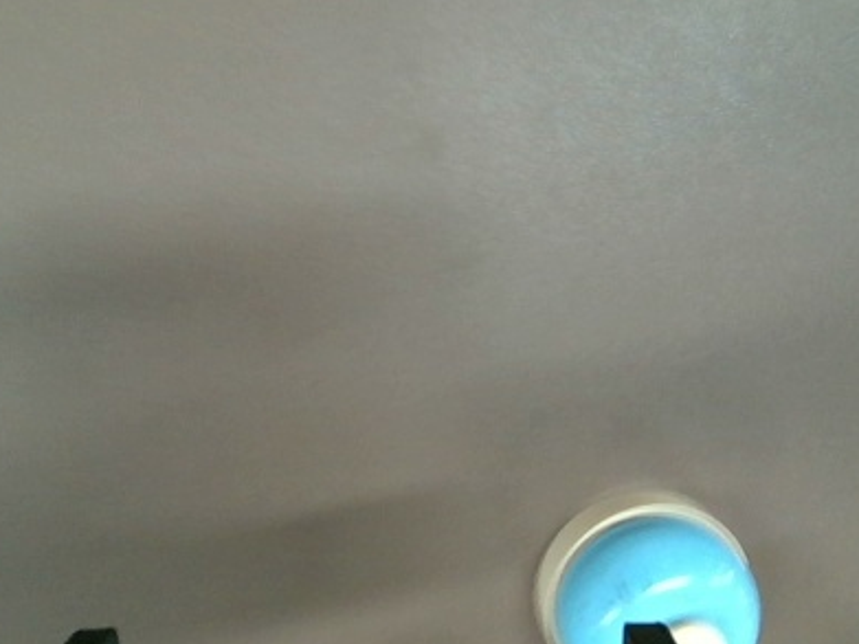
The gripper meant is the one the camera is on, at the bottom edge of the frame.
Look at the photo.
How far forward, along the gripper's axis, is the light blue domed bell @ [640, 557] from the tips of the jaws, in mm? Ignoring sideways offset, the light blue domed bell @ [640, 557] is ahead of the fingertips along the gripper's axis by 72 mm.
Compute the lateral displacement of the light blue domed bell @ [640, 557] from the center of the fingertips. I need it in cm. The left/right displacement of the light blue domed bell @ [640, 557] relative to the tool tip is 7.1 cm to the right.
